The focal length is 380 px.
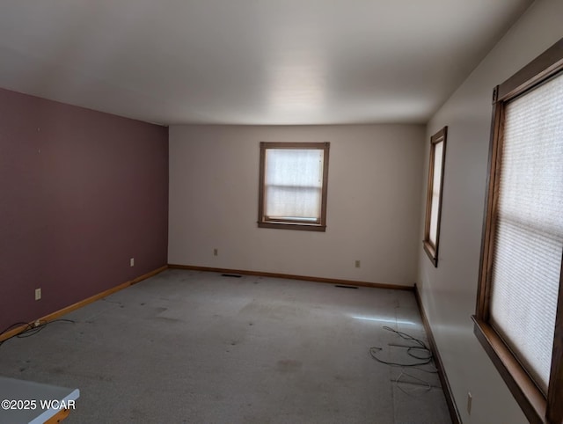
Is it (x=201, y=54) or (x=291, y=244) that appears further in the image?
(x=291, y=244)

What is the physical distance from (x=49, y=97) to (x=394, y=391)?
13.4 feet

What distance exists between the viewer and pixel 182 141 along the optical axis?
5.96 metres

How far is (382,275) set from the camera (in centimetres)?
542

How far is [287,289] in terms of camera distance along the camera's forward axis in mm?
5230

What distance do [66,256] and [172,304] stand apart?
1282mm

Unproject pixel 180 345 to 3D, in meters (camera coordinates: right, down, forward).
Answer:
(-0.92, 1.22, 3.44)

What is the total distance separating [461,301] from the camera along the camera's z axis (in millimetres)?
2430

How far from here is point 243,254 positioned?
5.90m

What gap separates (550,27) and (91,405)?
3.18 metres

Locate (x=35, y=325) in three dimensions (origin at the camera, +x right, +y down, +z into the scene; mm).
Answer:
(-2419, 1112, 3701)

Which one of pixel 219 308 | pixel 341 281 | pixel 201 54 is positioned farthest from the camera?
pixel 341 281

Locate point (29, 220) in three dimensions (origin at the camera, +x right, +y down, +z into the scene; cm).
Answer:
(-245, 8, 365)

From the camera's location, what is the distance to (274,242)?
576cm

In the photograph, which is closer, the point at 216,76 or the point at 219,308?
the point at 216,76

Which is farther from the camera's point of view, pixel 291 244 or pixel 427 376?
pixel 291 244

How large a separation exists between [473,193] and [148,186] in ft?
14.8

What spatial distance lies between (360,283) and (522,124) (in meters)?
4.12

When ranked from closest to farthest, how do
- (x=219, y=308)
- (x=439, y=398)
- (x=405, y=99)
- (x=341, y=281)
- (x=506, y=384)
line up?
(x=506, y=384) → (x=439, y=398) → (x=405, y=99) → (x=219, y=308) → (x=341, y=281)

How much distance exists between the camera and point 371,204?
211 inches

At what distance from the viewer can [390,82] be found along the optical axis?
2.87 meters

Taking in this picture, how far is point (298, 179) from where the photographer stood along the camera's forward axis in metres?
5.59

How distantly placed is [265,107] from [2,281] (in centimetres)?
301
